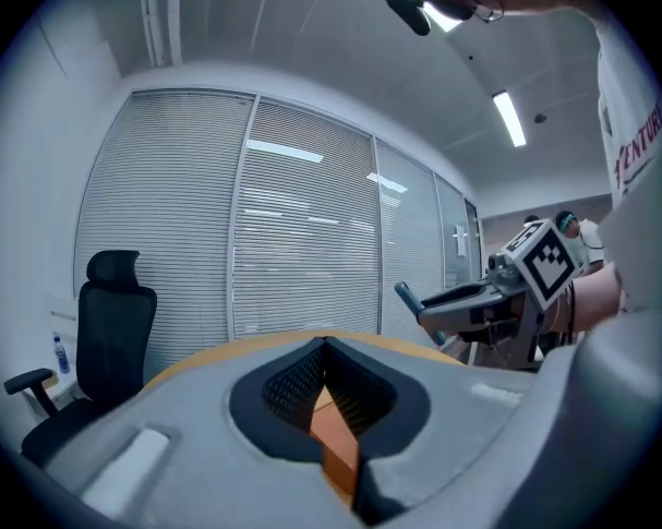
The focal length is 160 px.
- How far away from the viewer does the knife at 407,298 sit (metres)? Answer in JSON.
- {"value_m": 0.205}
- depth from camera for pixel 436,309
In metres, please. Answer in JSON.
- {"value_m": 0.168}
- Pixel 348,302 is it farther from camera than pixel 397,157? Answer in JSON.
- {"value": false}
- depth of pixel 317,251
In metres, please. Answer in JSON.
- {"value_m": 1.072}
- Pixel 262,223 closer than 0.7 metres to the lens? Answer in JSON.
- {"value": false}
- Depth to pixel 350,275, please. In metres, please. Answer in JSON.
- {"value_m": 1.186}
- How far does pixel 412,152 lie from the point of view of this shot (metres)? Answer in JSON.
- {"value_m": 1.686}
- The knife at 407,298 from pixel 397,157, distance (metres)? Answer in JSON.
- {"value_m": 1.897}
